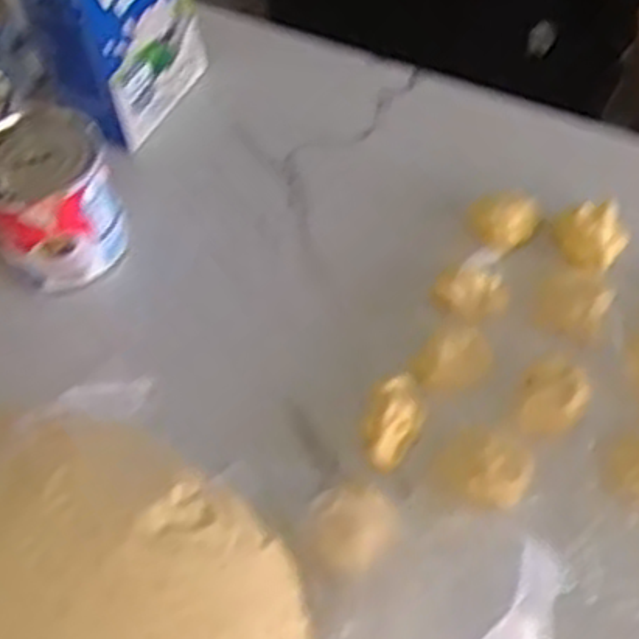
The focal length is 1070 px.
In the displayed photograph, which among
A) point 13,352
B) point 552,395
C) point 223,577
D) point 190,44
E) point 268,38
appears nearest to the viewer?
point 223,577

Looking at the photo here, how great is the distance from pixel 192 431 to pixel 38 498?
95 mm

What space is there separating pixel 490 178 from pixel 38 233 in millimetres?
264

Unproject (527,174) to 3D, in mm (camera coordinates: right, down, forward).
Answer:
(123, -86, 631)

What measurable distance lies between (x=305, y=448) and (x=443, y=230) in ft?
0.51

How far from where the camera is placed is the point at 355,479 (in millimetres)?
513

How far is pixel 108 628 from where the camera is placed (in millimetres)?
444

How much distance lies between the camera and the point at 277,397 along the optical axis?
58.6cm

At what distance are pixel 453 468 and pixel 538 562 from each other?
6.0cm

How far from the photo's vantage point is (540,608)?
0.47 metres

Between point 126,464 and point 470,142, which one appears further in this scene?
point 470,142

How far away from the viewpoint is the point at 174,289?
63.8 centimetres

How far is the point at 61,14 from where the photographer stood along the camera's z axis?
599mm

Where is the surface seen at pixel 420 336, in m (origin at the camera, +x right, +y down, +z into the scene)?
(0.054, 0.009, 0.580)

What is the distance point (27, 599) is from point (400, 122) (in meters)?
0.37

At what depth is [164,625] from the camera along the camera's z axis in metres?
0.45

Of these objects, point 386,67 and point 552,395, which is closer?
point 552,395

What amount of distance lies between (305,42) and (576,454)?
0.37m

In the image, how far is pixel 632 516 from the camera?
0.50 metres

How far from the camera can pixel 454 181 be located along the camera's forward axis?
0.64 m

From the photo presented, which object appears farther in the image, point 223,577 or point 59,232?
point 59,232

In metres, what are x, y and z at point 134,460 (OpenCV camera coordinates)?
(-0.084, 0.063, 0.493)

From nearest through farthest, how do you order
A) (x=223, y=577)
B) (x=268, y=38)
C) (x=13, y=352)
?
1. (x=223, y=577)
2. (x=13, y=352)
3. (x=268, y=38)
